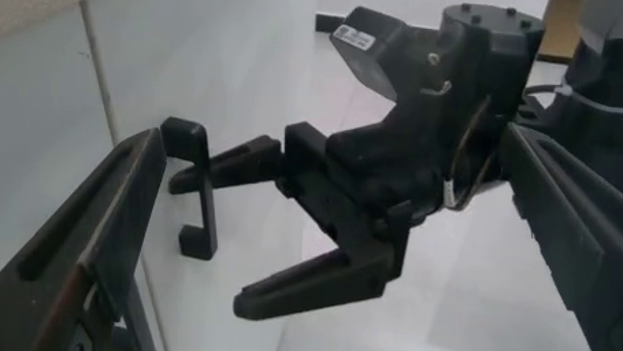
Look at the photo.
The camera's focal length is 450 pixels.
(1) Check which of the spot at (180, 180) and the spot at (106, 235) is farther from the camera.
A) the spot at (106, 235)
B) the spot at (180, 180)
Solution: B
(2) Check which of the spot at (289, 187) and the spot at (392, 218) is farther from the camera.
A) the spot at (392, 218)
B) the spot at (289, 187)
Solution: B
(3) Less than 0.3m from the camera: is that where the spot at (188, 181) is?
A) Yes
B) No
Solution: A
